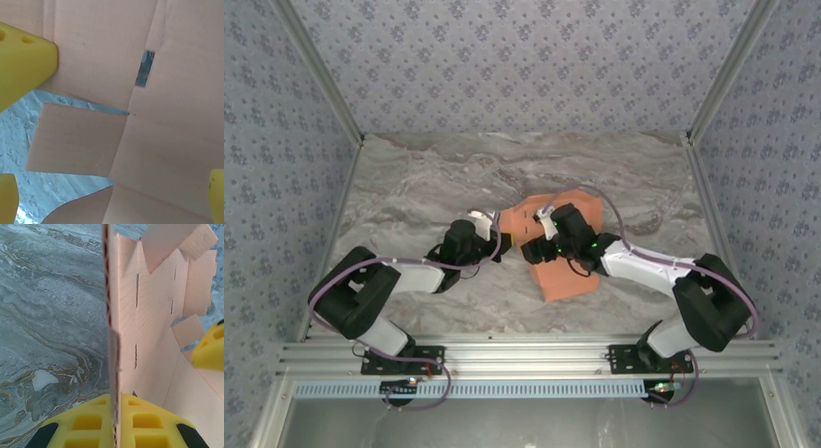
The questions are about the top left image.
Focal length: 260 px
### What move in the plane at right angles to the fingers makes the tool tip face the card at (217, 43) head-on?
1.6 inches right; 1.7 inches up

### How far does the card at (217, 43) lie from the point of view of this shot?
3.9 inches

